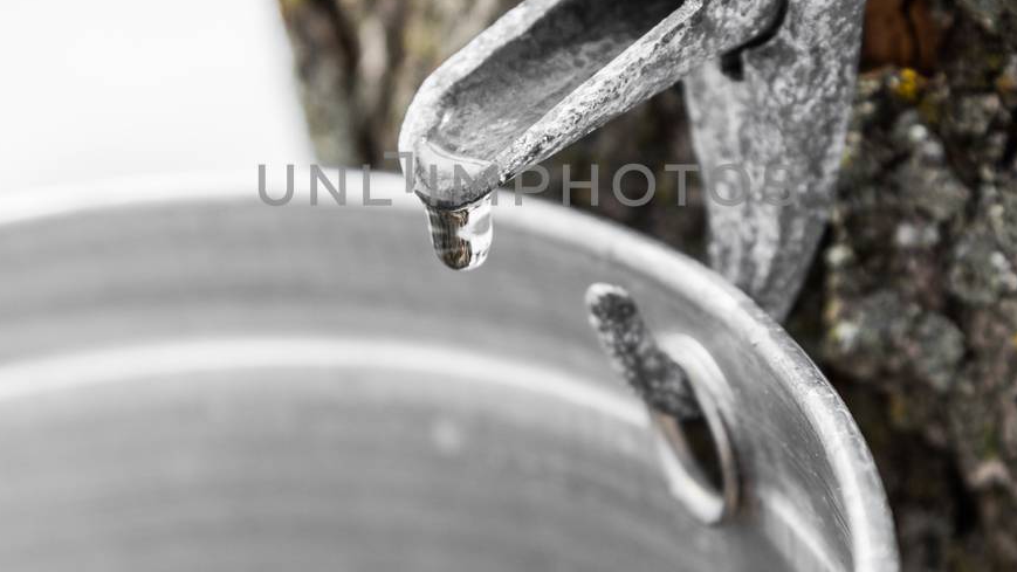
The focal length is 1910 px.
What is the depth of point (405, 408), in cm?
29.2
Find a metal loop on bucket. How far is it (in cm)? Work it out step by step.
Pixel: (716, 427)
Edge pixels: (687, 335), (712, 524)
Size in the image = √((712 − 687)² + (524 − 335)²) = 191 px
Physical size ≈ 2.3 cm
Depth = focal length × physical size ÷ size in the image = 1910 × 2.3 ÷ 191 = 23.0 cm
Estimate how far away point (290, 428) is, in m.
0.312
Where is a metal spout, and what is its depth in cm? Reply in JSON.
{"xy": [581, 62], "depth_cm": 22.0}
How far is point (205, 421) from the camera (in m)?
0.319
